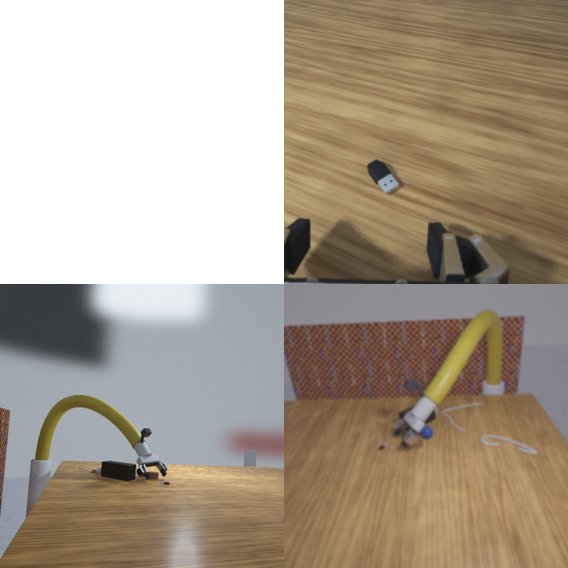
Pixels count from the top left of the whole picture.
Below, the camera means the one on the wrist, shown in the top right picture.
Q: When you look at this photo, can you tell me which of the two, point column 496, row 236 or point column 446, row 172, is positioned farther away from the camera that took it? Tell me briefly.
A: Probably point column 446, row 172.
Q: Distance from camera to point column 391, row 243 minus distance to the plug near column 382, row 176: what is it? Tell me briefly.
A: My estimate is -23 mm.
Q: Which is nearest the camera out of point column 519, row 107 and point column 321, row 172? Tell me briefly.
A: Point column 321, row 172 sits closer.
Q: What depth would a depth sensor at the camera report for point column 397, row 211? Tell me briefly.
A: The camera is 171 mm from point column 397, row 211.
